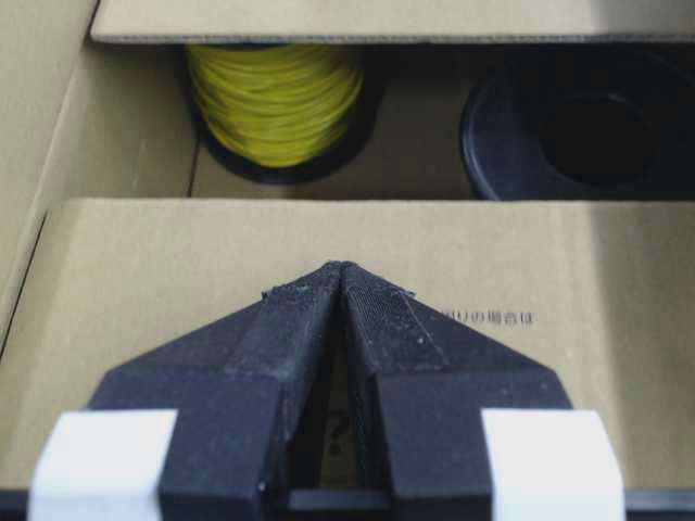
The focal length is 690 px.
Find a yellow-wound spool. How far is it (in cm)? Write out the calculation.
Pixel: (278, 103)
Endpoints: (198, 107), (355, 105)
Size in pixels = sqrt((355 - 198)**2 + (107 - 105)**2) = 157 px
Physical size ~ 6.1 cm
Distance = focal length * physical size / size in pixels = 690 * 6.1 / 157 = 26.8 cm
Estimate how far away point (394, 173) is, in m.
0.29
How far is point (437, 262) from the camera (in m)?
0.15
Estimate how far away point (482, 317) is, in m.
0.14
